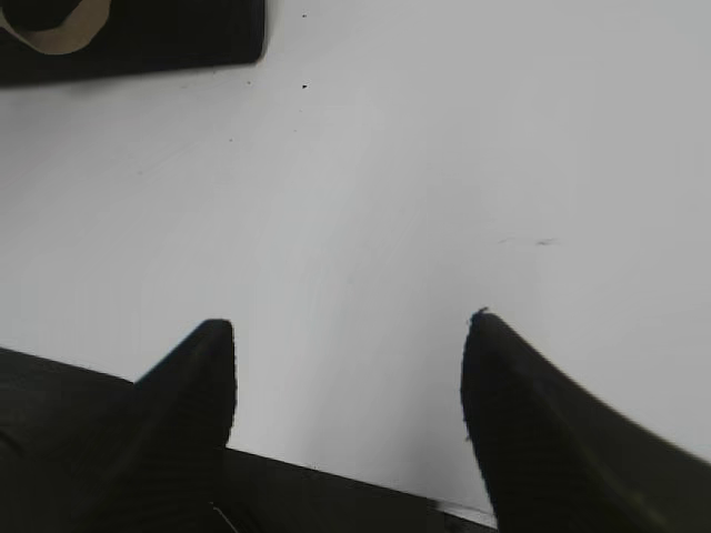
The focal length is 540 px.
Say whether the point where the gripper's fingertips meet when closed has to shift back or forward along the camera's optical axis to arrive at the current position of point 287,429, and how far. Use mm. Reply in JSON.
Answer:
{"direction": "forward", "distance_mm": 218}

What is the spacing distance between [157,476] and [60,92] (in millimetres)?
427

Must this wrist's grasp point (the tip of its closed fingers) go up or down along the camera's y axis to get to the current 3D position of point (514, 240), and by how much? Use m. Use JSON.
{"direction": "up", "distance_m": 0.030}

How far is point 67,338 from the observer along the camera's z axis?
357 millimetres

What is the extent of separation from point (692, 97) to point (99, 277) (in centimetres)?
46.2

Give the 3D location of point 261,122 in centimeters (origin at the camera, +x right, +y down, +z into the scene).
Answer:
(-7.3, -9.4, 41.5)

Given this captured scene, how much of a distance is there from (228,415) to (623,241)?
35.0 cm

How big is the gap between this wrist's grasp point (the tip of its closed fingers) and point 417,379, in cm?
24.1

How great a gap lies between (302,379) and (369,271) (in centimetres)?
8.5

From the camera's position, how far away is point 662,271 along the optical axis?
0.380 meters

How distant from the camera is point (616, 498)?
0.198 feet

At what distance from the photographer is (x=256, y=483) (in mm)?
336

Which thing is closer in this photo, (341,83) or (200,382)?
(200,382)

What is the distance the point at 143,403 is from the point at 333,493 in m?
0.279

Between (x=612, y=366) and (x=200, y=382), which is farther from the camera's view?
(x=612, y=366)

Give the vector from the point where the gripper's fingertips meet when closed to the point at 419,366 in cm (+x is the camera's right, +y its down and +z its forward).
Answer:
(4.1, 5.3, 23.3)

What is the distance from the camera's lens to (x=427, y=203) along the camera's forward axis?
395 mm

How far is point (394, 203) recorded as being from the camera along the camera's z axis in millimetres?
394

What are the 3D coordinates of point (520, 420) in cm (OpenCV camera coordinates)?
(2.6, 2.8, 8.9)

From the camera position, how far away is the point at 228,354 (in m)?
0.110

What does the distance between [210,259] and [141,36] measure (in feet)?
0.549

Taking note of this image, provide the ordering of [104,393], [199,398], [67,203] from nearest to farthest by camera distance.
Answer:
1. [199,398]
2. [104,393]
3. [67,203]

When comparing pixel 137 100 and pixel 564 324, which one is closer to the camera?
pixel 564 324

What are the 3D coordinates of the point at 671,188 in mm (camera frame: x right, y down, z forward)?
(230, -43, 403)

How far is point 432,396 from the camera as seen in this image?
348 mm

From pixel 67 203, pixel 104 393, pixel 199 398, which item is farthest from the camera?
pixel 67 203

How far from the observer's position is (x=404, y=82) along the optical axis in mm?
430
